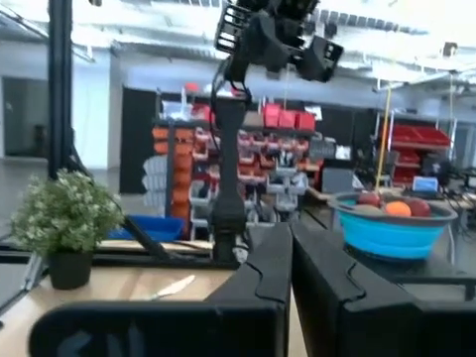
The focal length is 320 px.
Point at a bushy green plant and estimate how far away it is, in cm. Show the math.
Position in the image: (67, 212)
Opposite edges: (23, 200), (96, 247)
Apparent size = √((96 − 23)² + (247 − 200)²) = 87 px
Real size ≈ 14.4 cm
Depth = focal length × real size / apparent size = 320 × 14.4 / 87 = 53.0 cm
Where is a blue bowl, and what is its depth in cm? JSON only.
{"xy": [394, 227], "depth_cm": 47.0}
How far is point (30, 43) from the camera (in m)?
4.400
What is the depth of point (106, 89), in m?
4.612
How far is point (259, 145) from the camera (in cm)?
238.0
